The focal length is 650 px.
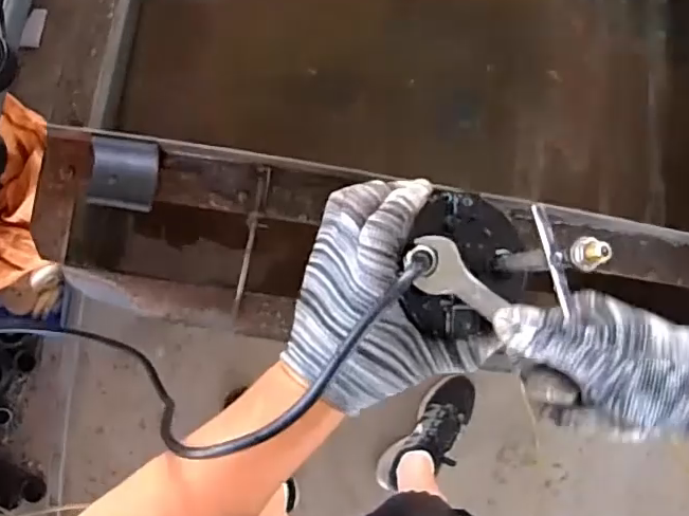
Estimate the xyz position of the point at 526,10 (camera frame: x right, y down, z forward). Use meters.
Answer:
(0.231, -0.308, 0.753)

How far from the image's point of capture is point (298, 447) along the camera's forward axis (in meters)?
0.40

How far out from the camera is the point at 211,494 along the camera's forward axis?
1.193ft

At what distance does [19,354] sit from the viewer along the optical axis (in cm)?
124.8

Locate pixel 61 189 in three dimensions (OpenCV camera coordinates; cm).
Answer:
(-25.4, -6.2, 54.4)

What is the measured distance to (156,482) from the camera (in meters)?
0.36

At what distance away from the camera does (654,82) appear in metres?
0.76

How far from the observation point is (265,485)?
38.9cm

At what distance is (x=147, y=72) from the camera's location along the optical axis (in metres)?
0.74

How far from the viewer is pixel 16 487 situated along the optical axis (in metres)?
1.23

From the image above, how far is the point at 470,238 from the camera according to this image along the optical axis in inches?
15.27
